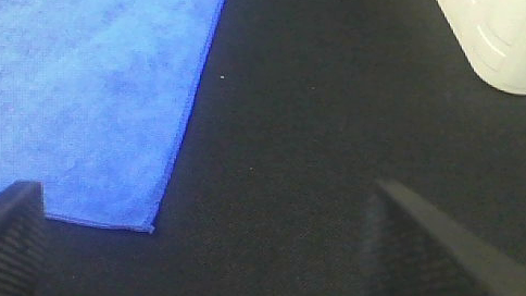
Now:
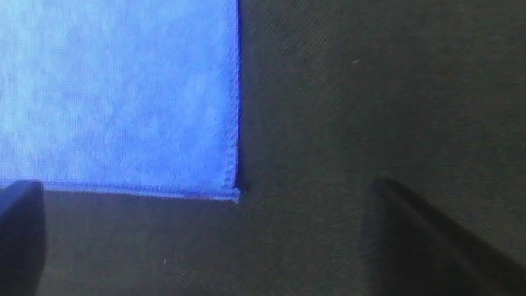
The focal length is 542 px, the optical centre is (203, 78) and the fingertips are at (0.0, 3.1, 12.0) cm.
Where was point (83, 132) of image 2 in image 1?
[43, 174]
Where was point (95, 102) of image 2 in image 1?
[62, 157]
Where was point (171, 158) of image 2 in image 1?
[107, 203]
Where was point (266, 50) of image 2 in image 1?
[195, 152]
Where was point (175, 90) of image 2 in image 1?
[127, 159]
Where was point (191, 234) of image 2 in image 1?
[100, 260]
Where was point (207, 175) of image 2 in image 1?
[131, 217]
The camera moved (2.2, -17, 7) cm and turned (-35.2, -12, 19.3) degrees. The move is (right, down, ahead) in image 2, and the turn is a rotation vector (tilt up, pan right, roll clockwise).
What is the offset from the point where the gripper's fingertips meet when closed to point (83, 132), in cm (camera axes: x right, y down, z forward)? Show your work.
Same point in image 1: (43, 174)
Lens distortion: small
Without the rotation = (43, 174) rotated by (35.2, 12, -19.3) degrees = (139, -136)
Disparity in y = -136 − 132 = -268 px
Pixels from centre = -136 − 78 = -214 px
Depth = (focal length × move down − pixels from centre × move ahead) / disparity = (542 × (-17) − (-214) × 7) / (-268) = (-9214 − (-1498)) / (-268) = -7716 / (-268) = 28.8 cm
Right of the camera = (x − centre x) × depth / focal length = (83 − 203) × 28.8 / 542 = -6.4 cm
Down from the camera = (y − centre y) × depth / focal length = (132 − 78) × 28.8 / 542 = 2.9 cm
Offset = (right, down, depth) − fingertips = (-6.4, 2.9, 28.8) − (0.0, 3.1, 12.0) = (-6.4, -0.2, 16.8) cm
Between the fingers? no
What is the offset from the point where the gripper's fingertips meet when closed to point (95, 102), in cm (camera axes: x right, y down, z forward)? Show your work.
Same point in image 1: (62, 157)
Lens distortion: small
Without the rotation = (62, 157) rotated by (35.2, 12, -19.3) degrees = (149, -161)
Disparity in y = -161 − 102 = -263 px
Pixels from centre = -161 − 78 = -239 px
Depth = (focal length × move down − pixels from centre × move ahead) / disparity = (542 × (-17) − (-239) × 7) / (-263) = (-9214 − (-1673)) / (-263) = -7541 / (-263) = 28.7 cm
Right of the camera = (x − centre x) × depth / focal length = (95 − 203) × 28.7 / 542 = -5.7 cm
Down from the camera = (y − centre y) × depth / focal length = (102 − 78) × 28.7 / 542 = 1.3 cm
Offset = (right, down, depth) − fingertips = (-5.7, 1.3, 28.7) − (0.0, 3.1, 12.0) = (-5.7, -1.8, 16.7) cm
Between the fingers? no
